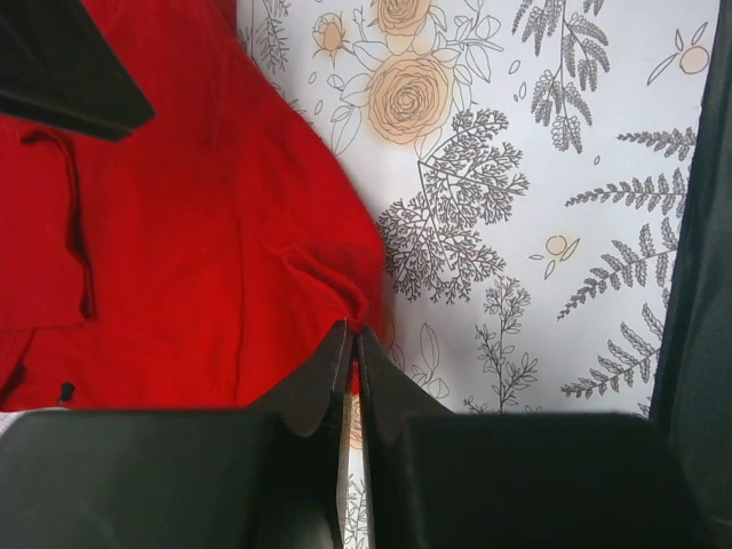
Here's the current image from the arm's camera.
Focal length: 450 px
Which one is farther, camera-wise: pixel column 581, row 197 or pixel column 303, row 223? pixel column 303, row 223
the camera and pixel column 456, row 71 more than 5 inches apart? yep
Depth comparison between pixel column 517, row 204 and pixel column 24, row 408: which is farther? pixel column 24, row 408
How far is pixel column 467, row 374 from me, looking through this camera? A rough figure will do. 8 inches
